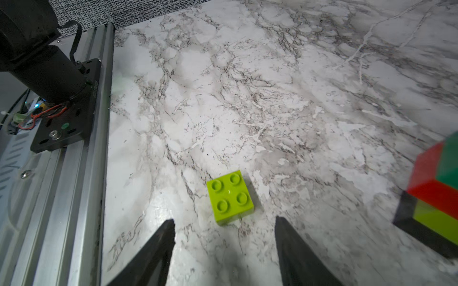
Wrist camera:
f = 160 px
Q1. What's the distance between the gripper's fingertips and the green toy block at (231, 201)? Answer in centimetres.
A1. 3.7 centimetres

